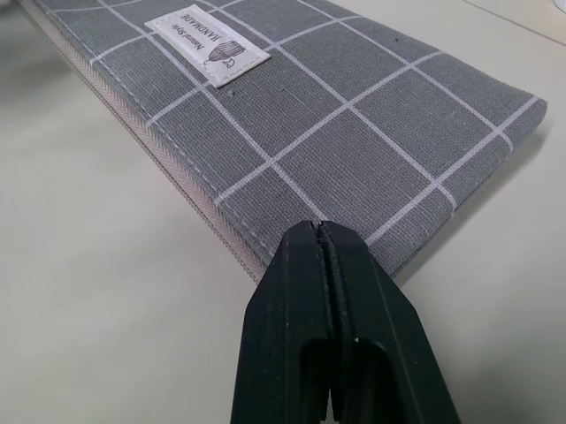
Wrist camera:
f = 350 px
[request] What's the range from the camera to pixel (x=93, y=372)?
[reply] 92 millimetres
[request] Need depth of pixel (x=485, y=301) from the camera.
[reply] 102 millimetres
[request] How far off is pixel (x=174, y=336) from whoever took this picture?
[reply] 96 millimetres
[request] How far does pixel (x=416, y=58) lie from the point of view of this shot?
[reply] 144 millimetres
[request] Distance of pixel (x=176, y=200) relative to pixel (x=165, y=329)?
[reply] 44 millimetres
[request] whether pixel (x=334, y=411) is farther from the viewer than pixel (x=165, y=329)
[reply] Nope
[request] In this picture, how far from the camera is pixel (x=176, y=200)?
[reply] 121 millimetres
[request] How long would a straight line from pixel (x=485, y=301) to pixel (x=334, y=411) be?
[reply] 63 millimetres
